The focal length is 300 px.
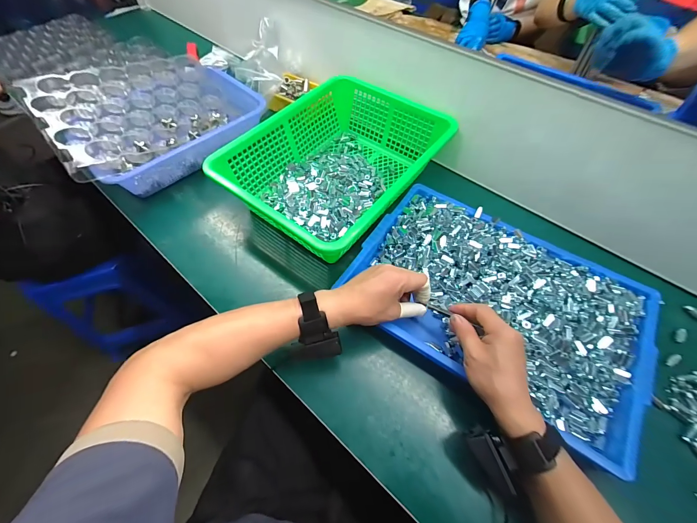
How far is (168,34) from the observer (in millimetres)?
1170

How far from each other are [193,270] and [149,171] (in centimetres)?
23.1

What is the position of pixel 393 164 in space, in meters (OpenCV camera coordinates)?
(0.100, -0.218, 0.682)

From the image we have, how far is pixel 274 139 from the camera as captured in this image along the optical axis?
60.7 centimetres

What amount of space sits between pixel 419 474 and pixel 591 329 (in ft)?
1.054

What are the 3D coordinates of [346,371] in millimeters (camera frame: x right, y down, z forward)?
(-3, 166, 459)

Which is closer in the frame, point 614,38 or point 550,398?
point 550,398

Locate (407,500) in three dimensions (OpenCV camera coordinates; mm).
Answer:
(72, 289, 368)

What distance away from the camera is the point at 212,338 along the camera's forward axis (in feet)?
1.139

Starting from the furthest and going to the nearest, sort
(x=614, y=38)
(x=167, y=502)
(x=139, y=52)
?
(x=139, y=52) > (x=614, y=38) > (x=167, y=502)

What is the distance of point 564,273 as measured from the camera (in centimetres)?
49.1

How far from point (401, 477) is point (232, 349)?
0.264 m

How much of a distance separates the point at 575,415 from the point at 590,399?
3.0 centimetres

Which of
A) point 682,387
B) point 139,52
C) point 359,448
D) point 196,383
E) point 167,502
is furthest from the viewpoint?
point 139,52

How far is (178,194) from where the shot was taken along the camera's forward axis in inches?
25.57

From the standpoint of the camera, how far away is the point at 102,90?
632 millimetres

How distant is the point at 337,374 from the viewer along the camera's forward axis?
0.459 m

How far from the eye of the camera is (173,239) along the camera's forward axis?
0.577 meters

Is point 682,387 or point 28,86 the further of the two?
point 28,86

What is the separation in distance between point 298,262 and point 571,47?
1.213m

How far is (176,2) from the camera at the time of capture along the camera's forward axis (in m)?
1.068

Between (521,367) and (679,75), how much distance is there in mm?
916
